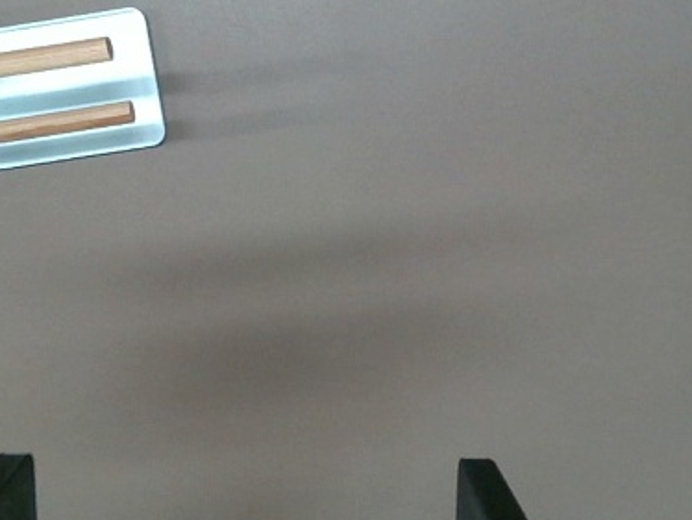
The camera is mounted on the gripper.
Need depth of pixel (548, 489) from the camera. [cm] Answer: Roughly 64.1 centimeters.
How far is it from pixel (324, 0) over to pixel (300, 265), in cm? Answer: About 20.7 centimeters apart.
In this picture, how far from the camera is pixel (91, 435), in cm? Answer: About 60.0 centimeters.
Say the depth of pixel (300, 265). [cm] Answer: Close to 57.8 centimeters.
